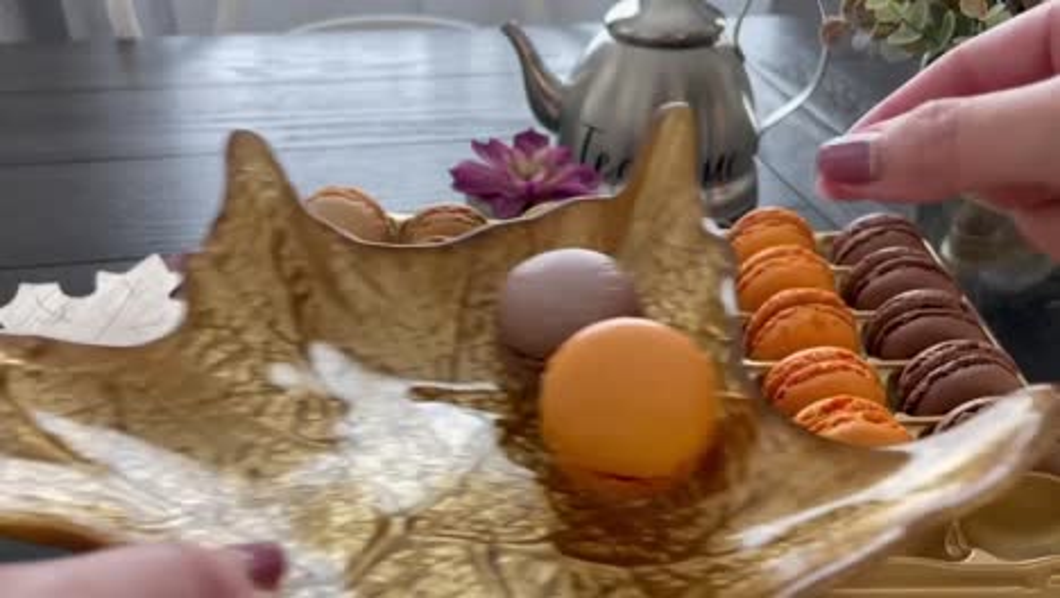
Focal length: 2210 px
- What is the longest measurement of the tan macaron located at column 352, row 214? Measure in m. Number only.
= 0.042
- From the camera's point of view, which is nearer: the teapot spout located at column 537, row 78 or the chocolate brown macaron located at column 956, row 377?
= chocolate brown macaron
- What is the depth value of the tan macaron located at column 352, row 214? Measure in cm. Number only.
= 101.8
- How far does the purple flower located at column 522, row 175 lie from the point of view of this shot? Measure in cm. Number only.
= 106.6
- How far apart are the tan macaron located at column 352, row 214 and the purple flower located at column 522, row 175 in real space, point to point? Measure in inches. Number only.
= 3.7
